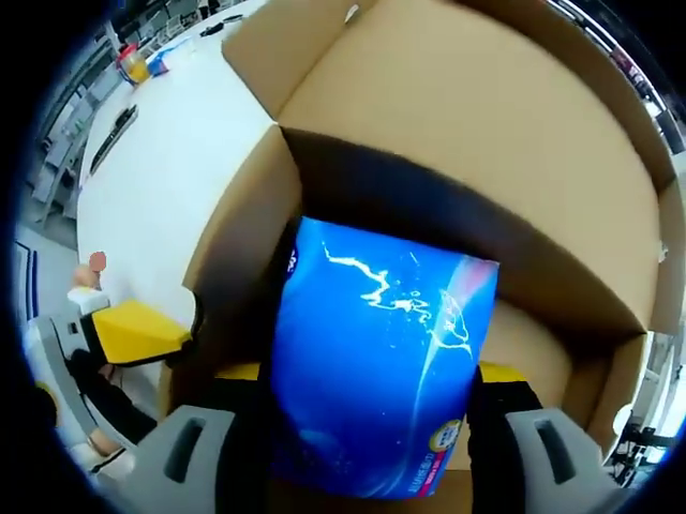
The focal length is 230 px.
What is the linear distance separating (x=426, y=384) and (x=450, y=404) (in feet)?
0.052

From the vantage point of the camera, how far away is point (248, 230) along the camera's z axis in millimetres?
75

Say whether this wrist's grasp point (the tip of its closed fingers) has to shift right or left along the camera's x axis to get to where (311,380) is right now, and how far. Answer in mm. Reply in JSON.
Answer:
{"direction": "left", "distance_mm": 31}

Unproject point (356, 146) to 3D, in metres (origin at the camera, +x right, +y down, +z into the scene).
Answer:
(-0.002, -0.037, 0.066)

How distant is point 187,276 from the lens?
0.174 feet

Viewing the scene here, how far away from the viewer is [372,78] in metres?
0.063

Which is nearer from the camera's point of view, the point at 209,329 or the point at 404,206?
the point at 209,329

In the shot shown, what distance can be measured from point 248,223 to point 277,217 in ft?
0.062

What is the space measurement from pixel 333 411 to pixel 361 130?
0.102m

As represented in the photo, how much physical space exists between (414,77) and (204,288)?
10.5 centimetres

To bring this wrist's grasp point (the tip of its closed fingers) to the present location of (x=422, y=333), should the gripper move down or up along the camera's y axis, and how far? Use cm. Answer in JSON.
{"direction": "up", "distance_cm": 2.8}

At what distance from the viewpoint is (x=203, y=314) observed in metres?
0.063

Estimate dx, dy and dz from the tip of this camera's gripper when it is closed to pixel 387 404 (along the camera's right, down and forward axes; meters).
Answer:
(-0.001, 0.001, -0.052)

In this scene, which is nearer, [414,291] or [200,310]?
[200,310]

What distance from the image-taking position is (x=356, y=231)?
0.087 meters

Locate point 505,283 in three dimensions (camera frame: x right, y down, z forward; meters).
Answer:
(0.084, 0.013, 0.113)

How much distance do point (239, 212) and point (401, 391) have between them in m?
0.088

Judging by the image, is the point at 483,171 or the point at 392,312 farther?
the point at 392,312

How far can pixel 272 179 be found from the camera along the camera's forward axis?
0.248ft

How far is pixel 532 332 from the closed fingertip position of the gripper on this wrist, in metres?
0.126

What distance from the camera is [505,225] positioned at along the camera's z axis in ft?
0.233

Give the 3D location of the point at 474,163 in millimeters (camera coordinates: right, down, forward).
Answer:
(35, -31, 60)

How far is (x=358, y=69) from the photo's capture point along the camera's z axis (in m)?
0.063

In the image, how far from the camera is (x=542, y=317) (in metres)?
0.133

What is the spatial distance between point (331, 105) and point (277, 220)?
0.173ft
